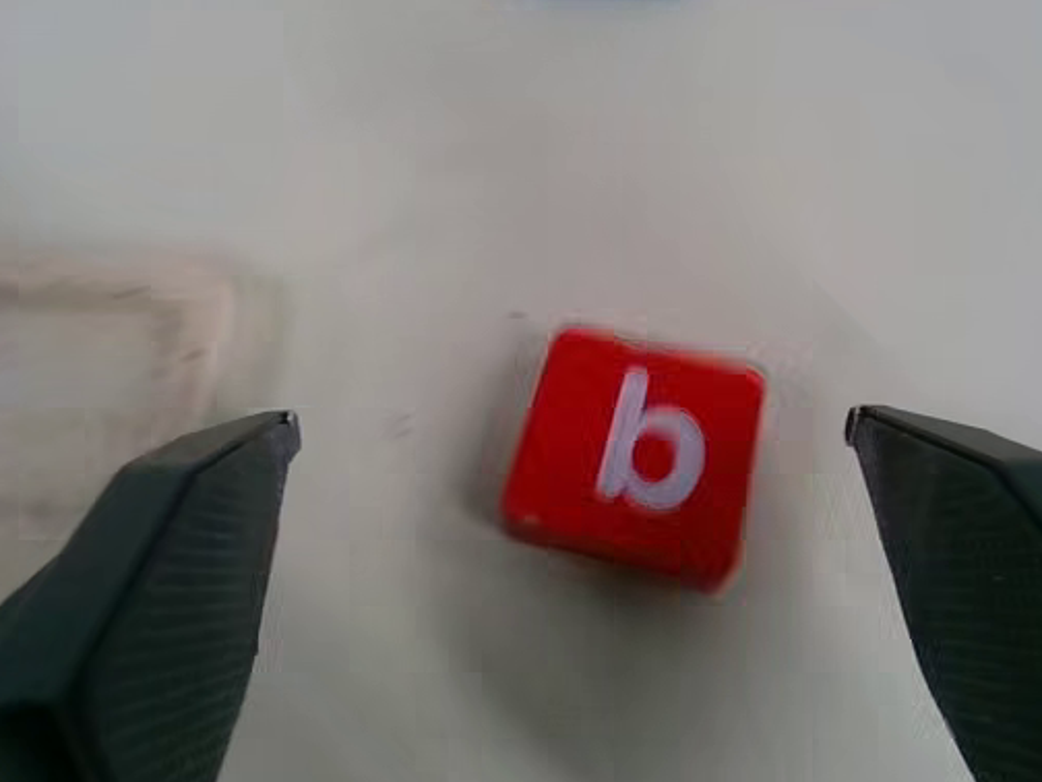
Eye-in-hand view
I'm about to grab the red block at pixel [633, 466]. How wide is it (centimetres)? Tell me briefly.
The red block at pixel [633, 466] measures 3.4 centimetres across.

